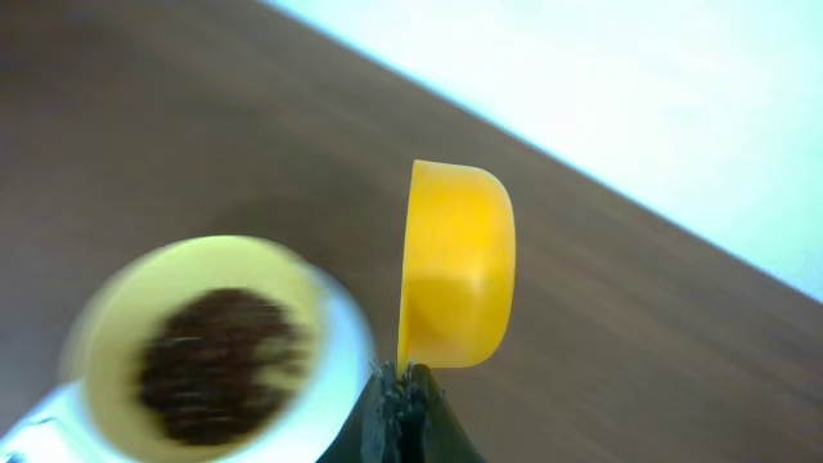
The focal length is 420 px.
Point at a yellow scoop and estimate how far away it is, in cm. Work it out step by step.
Location: (458, 252)
Edge pixels: (404, 265), (513, 274)
Apparent size = √((513 - 404)² + (274 - 265)²) = 109 px
Real size ≈ 2.9 cm
Distance from the camera = focal length · real size / apparent size = 420 · 2.9 / 109 = 11.2 cm
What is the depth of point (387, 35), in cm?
46.1
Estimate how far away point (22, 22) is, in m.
0.444
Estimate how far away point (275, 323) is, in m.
0.256
